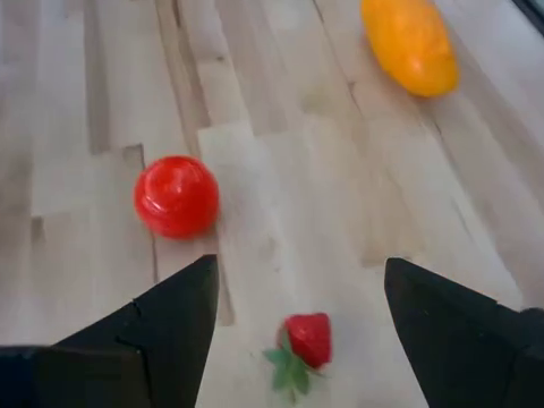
Which is at less depth: the spot at (500,116) or the red strawberry located at (306,339)? Reply in plain English.
Answer: Weighing the spot at (500,116) against the red strawberry located at (306,339) for camera distance, the nearer is the red strawberry located at (306,339).
Which lies at a shorter distance from the camera: the spot at (103,86) or the pink-red ball located at (177,195)? Reply in plain English.
Answer: Out of the spot at (103,86) and the pink-red ball located at (177,195), closest to the camera is the pink-red ball located at (177,195).
am i right that the spot at (13,107) is further from camera than the spot at (493,258)
(Y/N)
Answer: Y.
